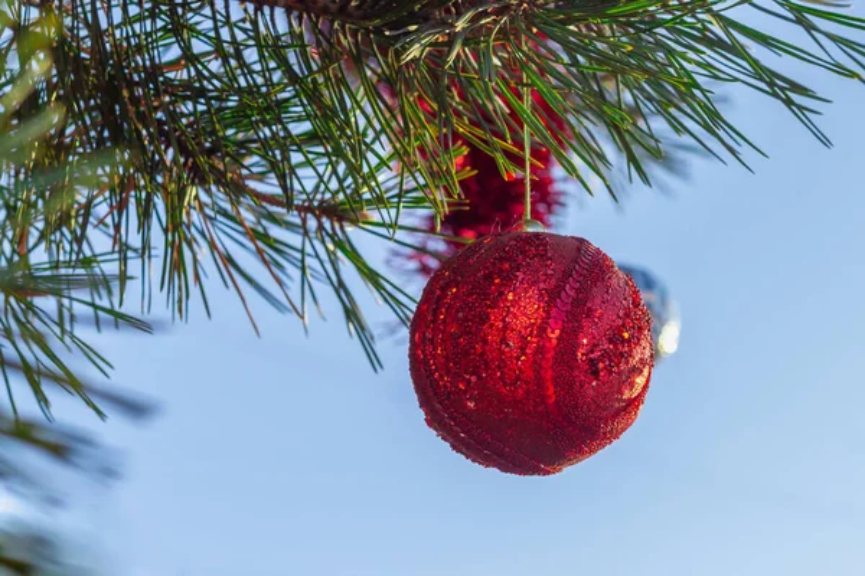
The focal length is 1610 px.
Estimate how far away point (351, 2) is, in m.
0.539
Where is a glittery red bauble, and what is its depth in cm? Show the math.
Pixel: (531, 350)
Endpoints: (447, 439), (611, 261)
Apparent size = √((611 - 447)² + (439 - 261)²) = 242 px
True size ≈ 7.5 cm
Depth = focal length · true size / apparent size = 1610 · 7.5 / 242 = 49.9 cm
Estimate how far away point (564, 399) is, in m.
0.490
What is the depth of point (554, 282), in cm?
49.5
